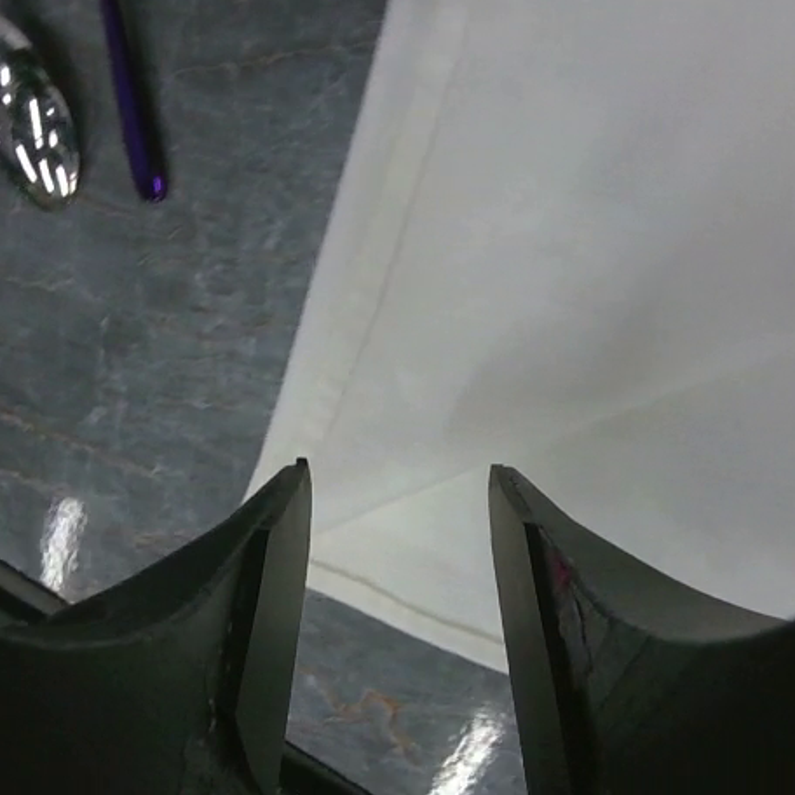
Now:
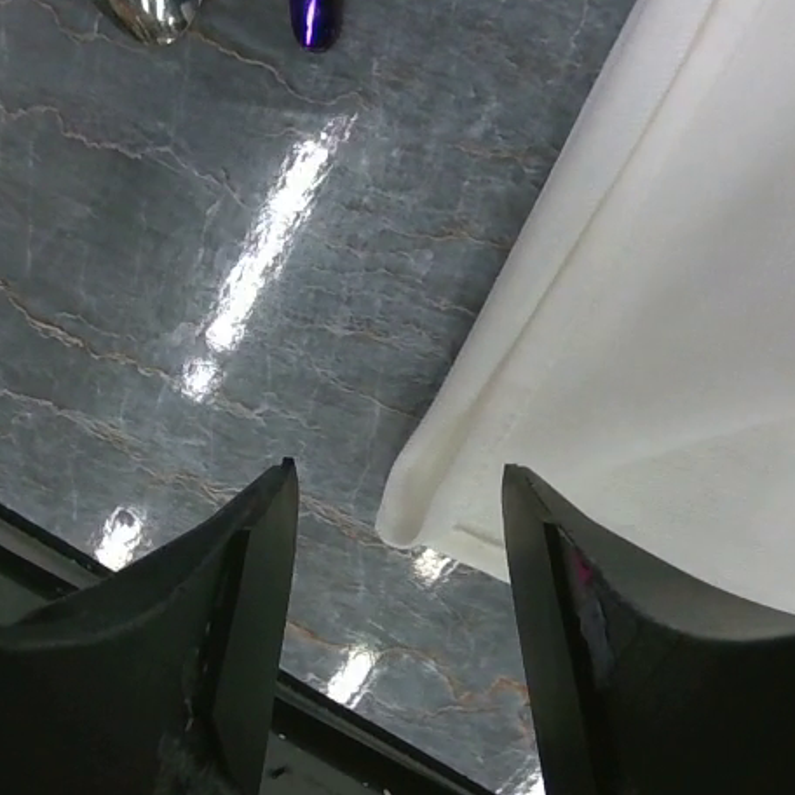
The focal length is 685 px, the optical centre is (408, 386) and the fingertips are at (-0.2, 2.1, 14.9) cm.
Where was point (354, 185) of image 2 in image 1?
[194, 293]
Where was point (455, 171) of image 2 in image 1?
[261, 275]
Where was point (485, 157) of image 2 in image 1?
[280, 263]
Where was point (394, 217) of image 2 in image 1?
[225, 314]
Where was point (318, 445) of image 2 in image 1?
[199, 495]
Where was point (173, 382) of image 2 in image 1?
[95, 453]
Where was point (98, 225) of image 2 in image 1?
[35, 341]
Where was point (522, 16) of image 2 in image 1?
[287, 157]
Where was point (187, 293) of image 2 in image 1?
[97, 385]
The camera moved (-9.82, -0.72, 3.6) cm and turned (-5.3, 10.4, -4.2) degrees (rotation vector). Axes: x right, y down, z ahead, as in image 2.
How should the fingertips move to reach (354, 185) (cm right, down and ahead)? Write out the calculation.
Match in image 1: (194, 293)
Lens distortion: small
Without the rotation = (194, 293) rotated by (5.3, -10.4, 4.2) degrees = (53, 195)
Shift in x = 53 - 354 = -301 px
Pixels from centre = 53 - 408 = -355 px
Depth = (focal length * move right - pixels from centre * move ahead) / shift = (685 * (-9.82) - (-355) * 3.6) / (-301) = (-6726.7 - (-1278)) / (-301) = -5448.7 / (-301) = 18.1 cm
Right of the camera = (x - centre x) * depth / focal length = (354 - 408) * 18.1 / 685 = -1.4 cm
Down from the camera = (y - centre y) * depth / focal length = (185 - 386) * 18.1 / 685 = -5.3 cm
Offset = (right, down, depth) - fingertips = (-1.4, -5.3, 18.1) - (-0.2, 2.1, 14.9) = (-1.2, -7.4, 3.2) cm
If I closed now, would that point be between the fingertips? no
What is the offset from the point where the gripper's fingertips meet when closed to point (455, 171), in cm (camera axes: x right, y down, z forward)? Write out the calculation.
Match in image 1: (261, 275)
Lens distortion: small
Without the rotation = (261, 275) rotated by (5.3, -10.4, 4.2) degrees = (131, 184)
Shift in x = 131 - 455 = -324 px
Pixels from centre = 131 - 408 = -277 px
Depth = (focal length * move right - pixels from centre * move ahead) / shift = (685 * (-9.82) - (-277) * 3.6) / (-324) = (-6726.7 - (-997.2)) / (-324) = -5729.5 / (-324) = 17.7 cm
Right of the camera = (x - centre x) * depth / focal length = (455 - 408) * 17.7 / 685 = 1.2 cm
Down from the camera = (y - centre y) * depth / focal length = (171 - 386) * 17.7 / 685 = -5.6 cm
Offset = (right, down, depth) - fingertips = (1.2, -5.6, 17.7) - (-0.2, 2.1, 14.9) = (1.4, -7.7, 2.8) cm
If I closed now, would that point be between the fingertips? no
